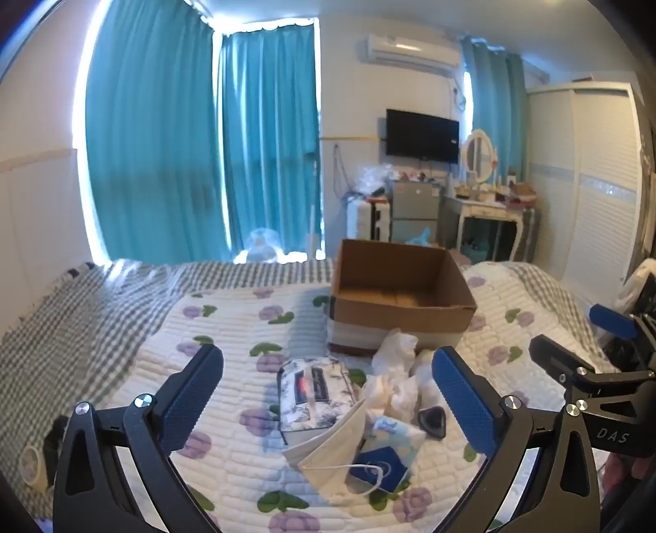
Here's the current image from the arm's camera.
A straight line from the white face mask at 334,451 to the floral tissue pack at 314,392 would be 0.09 meters long.
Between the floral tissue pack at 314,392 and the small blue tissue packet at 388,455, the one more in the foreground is the small blue tissue packet.
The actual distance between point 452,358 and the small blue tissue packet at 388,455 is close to 0.17 meters.
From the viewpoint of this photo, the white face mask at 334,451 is 0.17 meters away.
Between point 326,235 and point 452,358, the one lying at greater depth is point 326,235.
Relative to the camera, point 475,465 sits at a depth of 0.20 meters.
